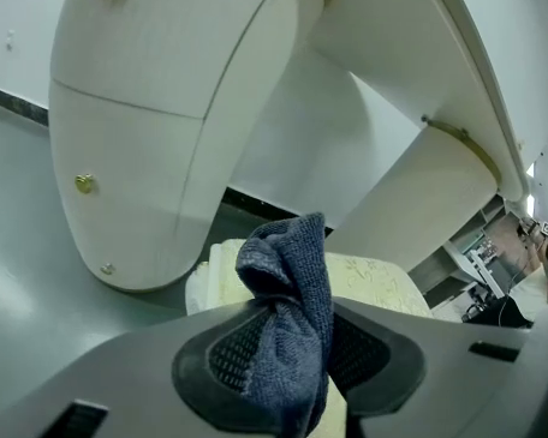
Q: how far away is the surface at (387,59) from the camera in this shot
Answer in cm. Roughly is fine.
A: 27 cm
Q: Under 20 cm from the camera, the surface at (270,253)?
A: yes
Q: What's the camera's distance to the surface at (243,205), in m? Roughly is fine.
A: 0.91 m
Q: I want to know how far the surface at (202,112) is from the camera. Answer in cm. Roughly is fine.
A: 20 cm
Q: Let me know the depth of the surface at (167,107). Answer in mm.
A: 171 mm
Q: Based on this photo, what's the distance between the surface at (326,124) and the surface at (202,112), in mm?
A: 590 mm
